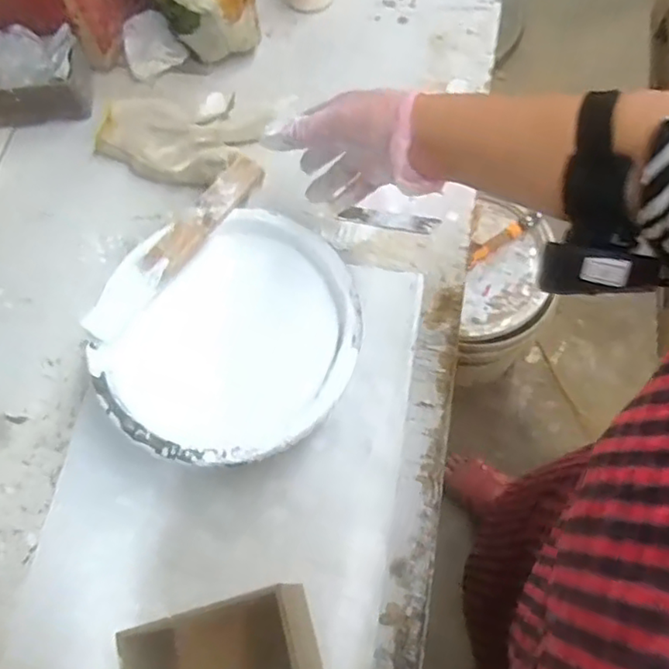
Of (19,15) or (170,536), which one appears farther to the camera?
(19,15)

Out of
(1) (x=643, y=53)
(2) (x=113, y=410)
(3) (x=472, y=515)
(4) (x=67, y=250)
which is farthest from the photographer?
(1) (x=643, y=53)

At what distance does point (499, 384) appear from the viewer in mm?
1263

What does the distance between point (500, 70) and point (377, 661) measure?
62.33 inches

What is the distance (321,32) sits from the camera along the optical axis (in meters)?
0.76

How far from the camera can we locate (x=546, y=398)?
1248 millimetres

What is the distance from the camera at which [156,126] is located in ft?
2.24

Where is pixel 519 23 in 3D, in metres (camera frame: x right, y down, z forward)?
(0.497, -0.824, 1.666)

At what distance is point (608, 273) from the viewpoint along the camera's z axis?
14.60 inches

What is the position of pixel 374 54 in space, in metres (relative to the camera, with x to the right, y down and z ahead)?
(0.049, -0.331, 0.749)

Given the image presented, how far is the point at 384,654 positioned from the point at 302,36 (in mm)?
673

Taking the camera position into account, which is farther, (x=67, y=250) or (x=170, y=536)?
(x=67, y=250)

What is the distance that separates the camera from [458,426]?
1252 mm

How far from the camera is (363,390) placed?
22.14 inches

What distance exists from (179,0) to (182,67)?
9.7 cm

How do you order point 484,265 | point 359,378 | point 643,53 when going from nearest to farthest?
point 359,378 → point 484,265 → point 643,53

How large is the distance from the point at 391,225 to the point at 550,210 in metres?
0.26

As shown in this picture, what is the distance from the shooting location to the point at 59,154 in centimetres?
70.5

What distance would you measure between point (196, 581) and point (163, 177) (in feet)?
1.36

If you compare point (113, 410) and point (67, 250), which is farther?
point (67, 250)

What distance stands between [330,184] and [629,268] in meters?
0.26

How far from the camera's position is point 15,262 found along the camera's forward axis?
2.143 ft

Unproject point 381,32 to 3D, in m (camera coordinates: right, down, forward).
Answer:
(0.059, -0.364, 0.762)
